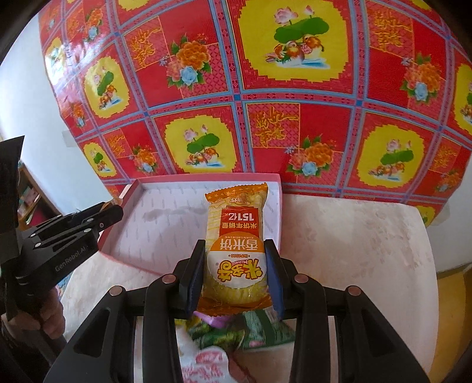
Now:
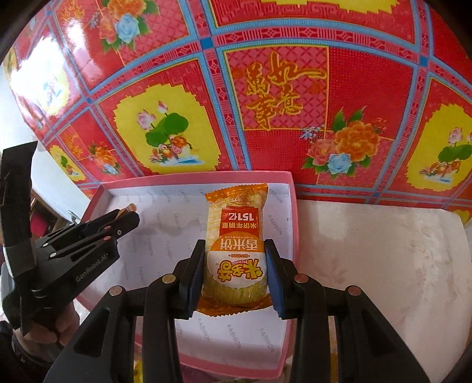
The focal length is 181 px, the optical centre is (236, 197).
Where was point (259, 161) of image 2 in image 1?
[260, 166]
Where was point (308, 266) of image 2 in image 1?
[290, 231]
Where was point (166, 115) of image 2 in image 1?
[205, 134]
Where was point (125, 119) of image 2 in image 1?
[174, 132]
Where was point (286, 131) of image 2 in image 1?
[276, 148]
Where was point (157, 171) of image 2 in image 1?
[188, 171]
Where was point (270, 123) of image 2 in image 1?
[267, 143]
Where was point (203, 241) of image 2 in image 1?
on the gripper
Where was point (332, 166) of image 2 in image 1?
[305, 170]
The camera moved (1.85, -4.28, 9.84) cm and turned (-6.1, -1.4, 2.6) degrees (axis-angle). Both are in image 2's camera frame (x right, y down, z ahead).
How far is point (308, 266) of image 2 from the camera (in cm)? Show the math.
Same point in image 1: (290, 231)
Lens distortion: too large to triangulate
Depth by eye ≈ 14.2 cm
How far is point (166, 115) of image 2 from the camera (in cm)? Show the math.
Same point in image 1: (205, 134)
Lens distortion: too large to triangulate
Depth by eye ≈ 13.8 cm
